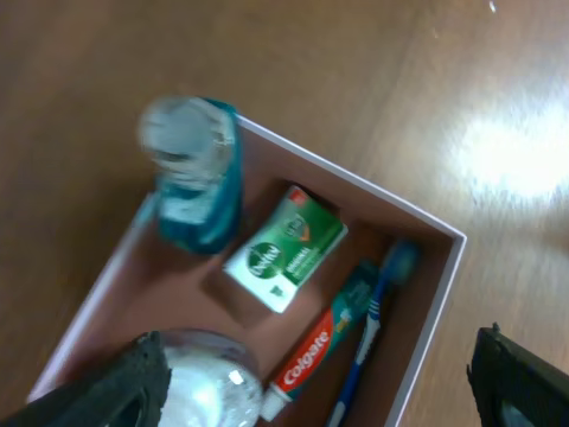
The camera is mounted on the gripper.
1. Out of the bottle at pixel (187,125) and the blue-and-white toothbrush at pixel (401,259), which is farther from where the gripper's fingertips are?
blue-and-white toothbrush
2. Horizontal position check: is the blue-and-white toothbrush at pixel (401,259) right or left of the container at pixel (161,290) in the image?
right
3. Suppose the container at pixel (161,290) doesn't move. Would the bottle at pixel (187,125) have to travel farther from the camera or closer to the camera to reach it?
farther
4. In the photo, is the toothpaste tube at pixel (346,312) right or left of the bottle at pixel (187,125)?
right
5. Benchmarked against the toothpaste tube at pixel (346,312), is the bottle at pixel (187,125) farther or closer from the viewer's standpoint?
closer
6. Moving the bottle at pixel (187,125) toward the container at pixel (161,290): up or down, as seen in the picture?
down
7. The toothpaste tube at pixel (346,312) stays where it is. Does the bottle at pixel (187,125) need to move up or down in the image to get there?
down
